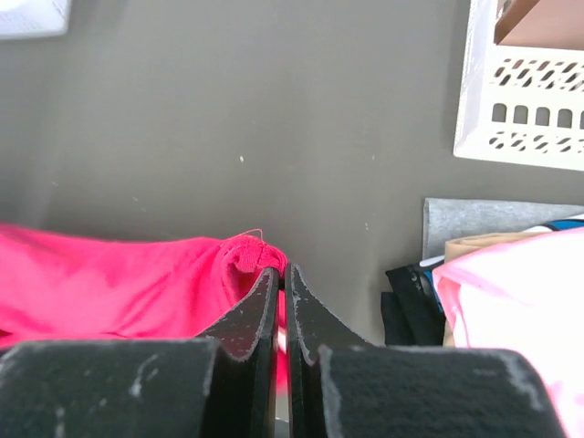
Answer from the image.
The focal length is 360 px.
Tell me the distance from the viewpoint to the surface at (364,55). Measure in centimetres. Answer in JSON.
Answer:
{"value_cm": 46.6}
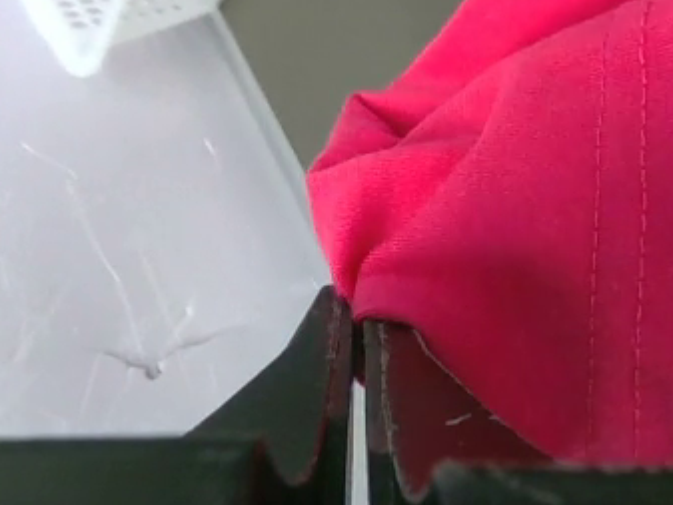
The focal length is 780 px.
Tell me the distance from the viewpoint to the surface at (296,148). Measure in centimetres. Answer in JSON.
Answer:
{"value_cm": 49.3}
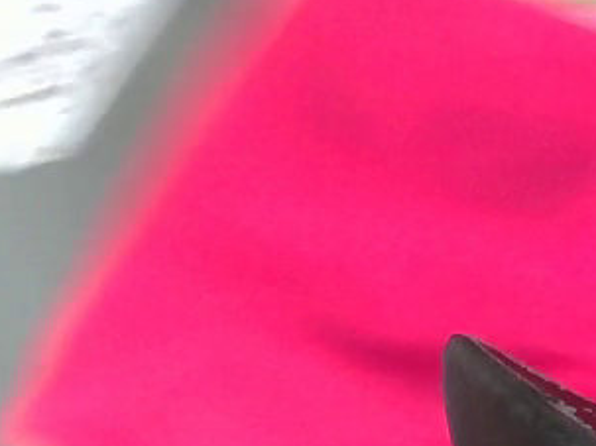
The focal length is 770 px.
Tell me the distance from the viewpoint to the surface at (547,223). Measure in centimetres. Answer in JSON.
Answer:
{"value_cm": 20.8}
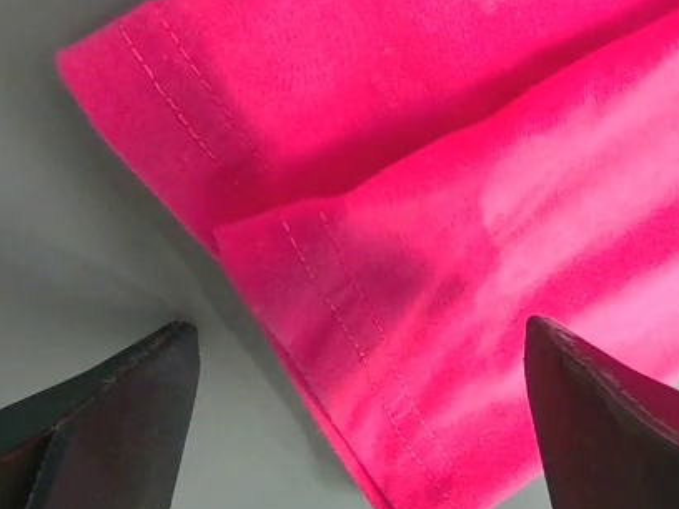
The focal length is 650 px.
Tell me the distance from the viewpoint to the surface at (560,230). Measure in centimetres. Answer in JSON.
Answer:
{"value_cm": 15.4}
